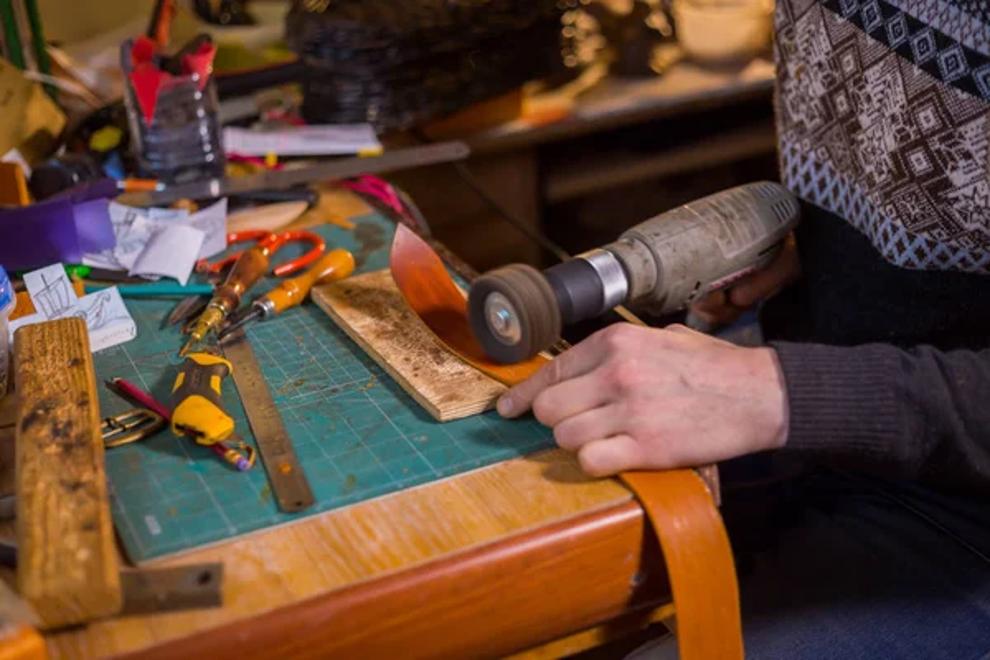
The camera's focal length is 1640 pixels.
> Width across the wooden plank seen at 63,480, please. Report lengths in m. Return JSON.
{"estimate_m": 0.065}
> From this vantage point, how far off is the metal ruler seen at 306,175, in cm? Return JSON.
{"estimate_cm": 177.6}
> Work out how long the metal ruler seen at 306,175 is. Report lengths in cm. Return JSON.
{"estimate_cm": 38.4}
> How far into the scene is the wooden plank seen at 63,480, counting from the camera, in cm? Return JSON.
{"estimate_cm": 120.3}
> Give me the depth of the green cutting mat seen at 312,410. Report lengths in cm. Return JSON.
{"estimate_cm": 135.9}
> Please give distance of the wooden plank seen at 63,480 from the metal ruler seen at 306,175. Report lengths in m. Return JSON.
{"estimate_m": 0.646}
